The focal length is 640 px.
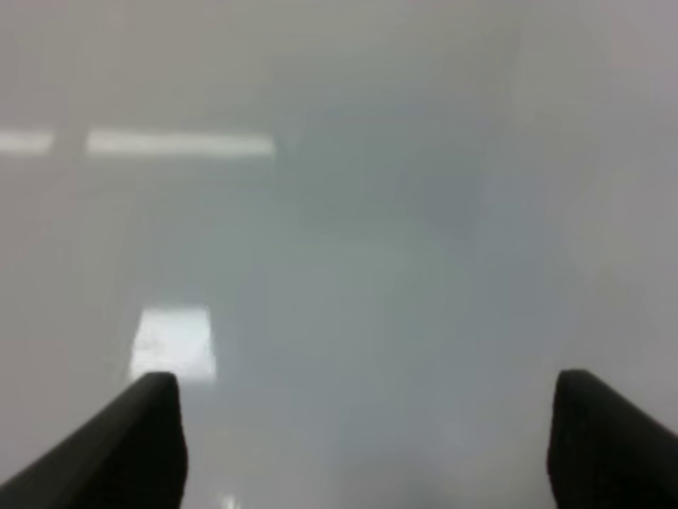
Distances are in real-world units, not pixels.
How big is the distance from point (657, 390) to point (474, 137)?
34.8 centimetres

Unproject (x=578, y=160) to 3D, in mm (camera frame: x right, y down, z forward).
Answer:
(284, -115, 754)

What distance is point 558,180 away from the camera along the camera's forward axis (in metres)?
0.760

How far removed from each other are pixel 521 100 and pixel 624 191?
160 mm

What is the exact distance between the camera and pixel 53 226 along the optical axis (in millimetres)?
681

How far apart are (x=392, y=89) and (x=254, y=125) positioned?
0.161 meters

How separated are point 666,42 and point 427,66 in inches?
11.48

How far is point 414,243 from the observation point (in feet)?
2.425

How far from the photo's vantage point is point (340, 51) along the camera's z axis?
0.729 metres

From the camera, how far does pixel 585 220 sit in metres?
0.746

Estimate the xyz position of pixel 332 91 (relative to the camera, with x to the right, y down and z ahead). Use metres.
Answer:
(-0.005, -0.187, 0.717)

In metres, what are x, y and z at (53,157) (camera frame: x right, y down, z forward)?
(-0.302, -0.108, 0.686)

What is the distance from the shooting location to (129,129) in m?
0.697

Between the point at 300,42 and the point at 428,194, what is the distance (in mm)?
227

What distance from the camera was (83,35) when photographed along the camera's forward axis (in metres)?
0.705

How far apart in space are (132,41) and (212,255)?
249 mm

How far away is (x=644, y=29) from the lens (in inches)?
30.05

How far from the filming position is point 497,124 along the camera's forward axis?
0.752 metres
